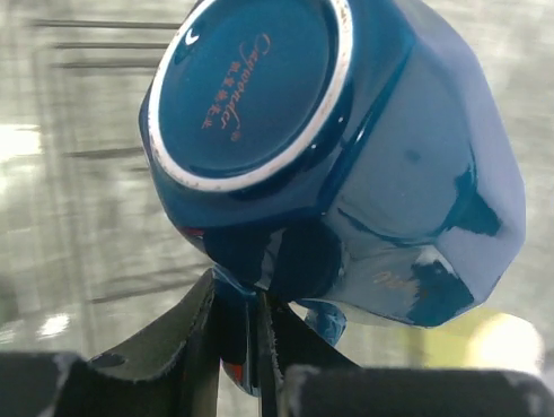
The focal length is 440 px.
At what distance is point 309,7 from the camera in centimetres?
9.1

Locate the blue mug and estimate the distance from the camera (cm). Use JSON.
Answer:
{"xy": [375, 158], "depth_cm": 8.9}

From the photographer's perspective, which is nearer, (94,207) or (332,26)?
(332,26)

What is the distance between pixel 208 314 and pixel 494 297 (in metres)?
0.519

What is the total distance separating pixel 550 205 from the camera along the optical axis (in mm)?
564

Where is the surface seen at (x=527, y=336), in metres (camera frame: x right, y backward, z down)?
(0.223, -0.393, 0.113)

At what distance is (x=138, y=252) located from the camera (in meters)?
0.357

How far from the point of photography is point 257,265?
0.101 m

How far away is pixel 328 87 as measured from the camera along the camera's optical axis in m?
0.084

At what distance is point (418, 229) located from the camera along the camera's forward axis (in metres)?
0.104

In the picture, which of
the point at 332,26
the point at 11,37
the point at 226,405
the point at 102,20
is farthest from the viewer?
the point at 226,405

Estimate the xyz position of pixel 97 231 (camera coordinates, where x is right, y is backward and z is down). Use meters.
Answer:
(-0.142, -0.343, 0.018)

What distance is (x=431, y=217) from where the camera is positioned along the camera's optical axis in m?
0.104

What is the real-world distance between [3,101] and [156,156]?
0.277 meters

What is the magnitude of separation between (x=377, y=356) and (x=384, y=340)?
0.018 metres

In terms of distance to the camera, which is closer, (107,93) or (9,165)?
(9,165)

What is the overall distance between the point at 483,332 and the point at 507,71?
1.012 ft

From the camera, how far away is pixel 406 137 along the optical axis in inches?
3.58
